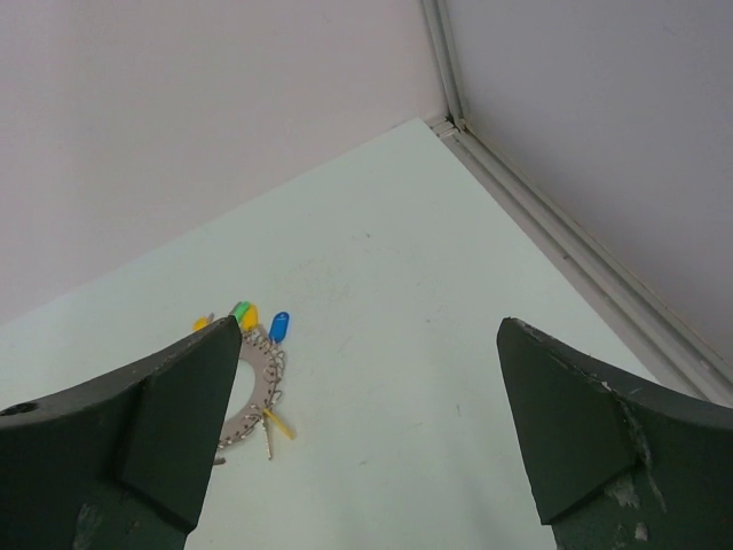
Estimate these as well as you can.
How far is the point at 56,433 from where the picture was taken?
6.4 cm.
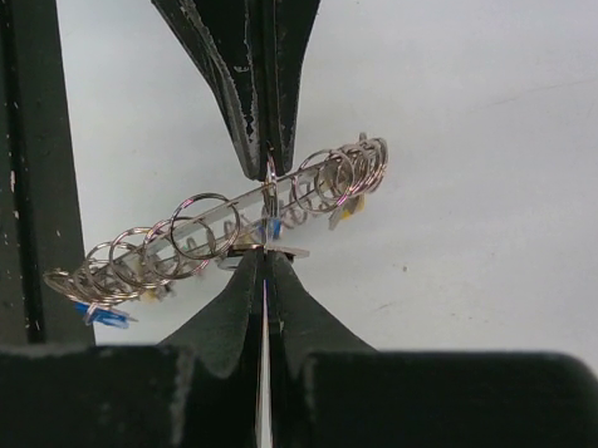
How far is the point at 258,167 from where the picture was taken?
14.8 cm.
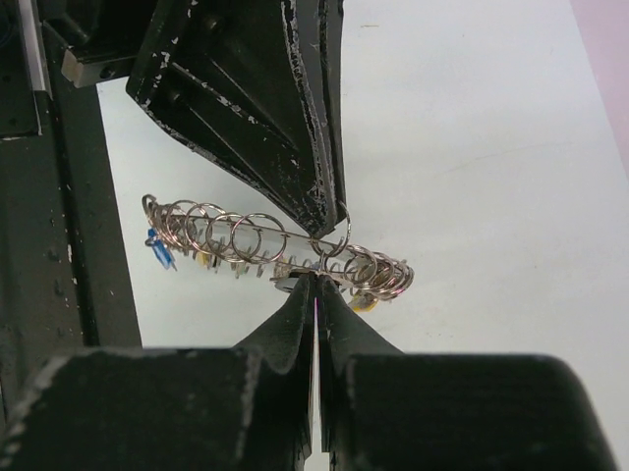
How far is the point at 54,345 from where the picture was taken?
31.5 cm.
